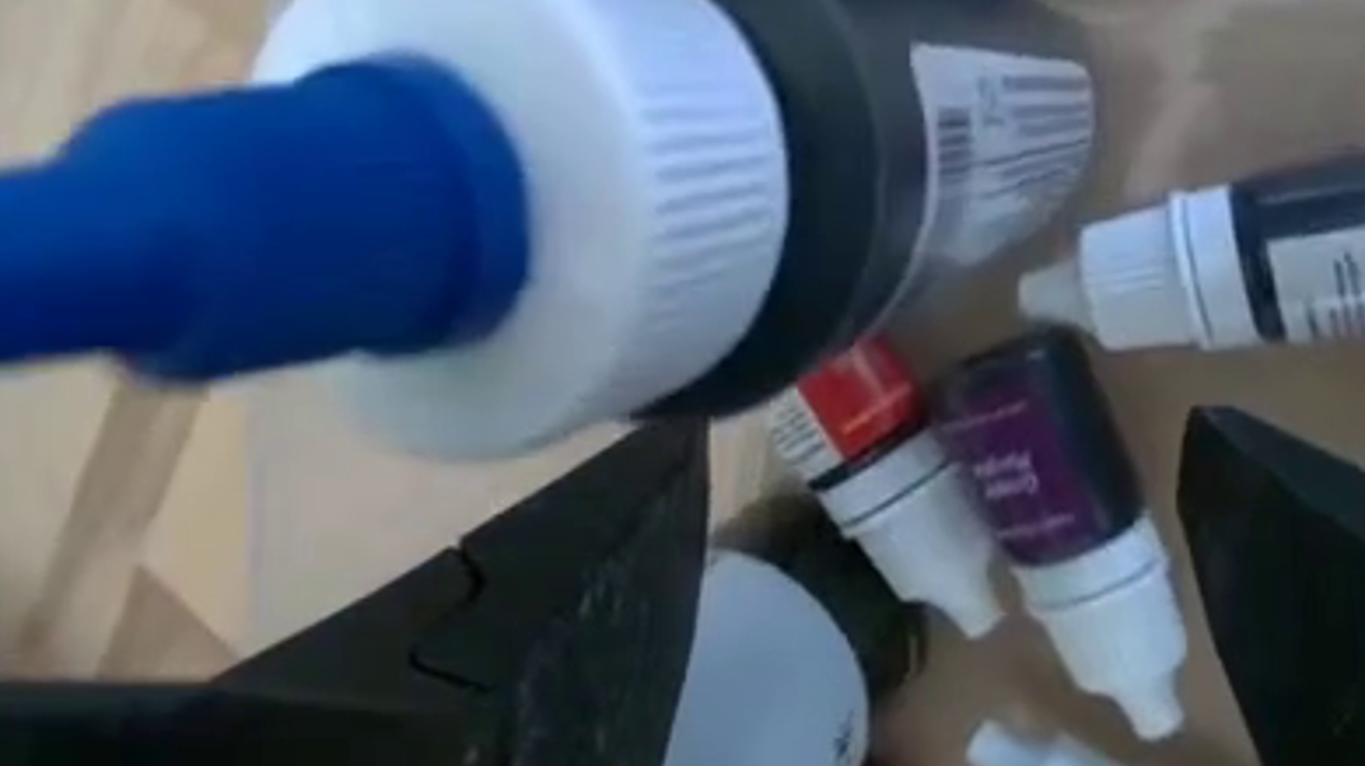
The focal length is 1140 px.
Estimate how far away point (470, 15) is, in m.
0.060
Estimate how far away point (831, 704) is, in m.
0.126
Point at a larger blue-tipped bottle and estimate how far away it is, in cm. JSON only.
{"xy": [484, 194], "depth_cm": 5.6}
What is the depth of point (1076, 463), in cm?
12.7
